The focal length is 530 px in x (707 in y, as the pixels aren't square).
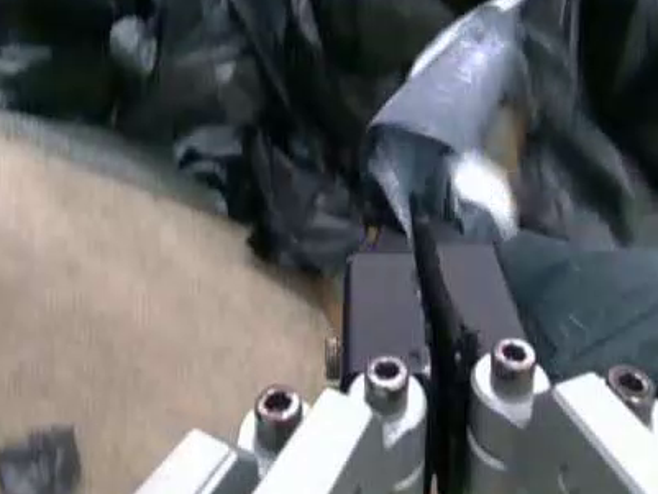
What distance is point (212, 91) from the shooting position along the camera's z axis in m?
0.726

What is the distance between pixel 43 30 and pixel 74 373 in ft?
1.471

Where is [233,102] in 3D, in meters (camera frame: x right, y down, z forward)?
(-0.130, -0.149, 0.732)

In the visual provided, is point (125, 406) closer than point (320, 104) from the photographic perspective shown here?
Yes

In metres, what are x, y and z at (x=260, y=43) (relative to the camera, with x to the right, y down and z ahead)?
(-0.094, -0.210, 0.728)

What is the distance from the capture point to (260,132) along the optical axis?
75.3 centimetres

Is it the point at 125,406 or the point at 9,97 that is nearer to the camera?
the point at 125,406

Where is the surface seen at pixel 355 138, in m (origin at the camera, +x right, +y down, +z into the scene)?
(0.039, -0.120, 0.774)

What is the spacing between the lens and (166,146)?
76.6 centimetres

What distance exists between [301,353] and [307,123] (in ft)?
0.819

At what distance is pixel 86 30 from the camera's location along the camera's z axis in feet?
2.522

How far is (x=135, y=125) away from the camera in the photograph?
0.769 m

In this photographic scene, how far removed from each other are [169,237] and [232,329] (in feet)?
0.449

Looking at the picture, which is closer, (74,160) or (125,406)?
(125,406)

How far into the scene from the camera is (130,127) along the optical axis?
2.545 ft

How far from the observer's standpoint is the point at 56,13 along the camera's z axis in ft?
2.529

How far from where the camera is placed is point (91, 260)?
2.022 feet

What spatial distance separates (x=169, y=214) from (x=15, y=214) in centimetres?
18.4

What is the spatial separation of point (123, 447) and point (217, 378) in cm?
12.6

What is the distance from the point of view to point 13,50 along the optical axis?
2.491 feet

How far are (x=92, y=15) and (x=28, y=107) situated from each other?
0.132 m
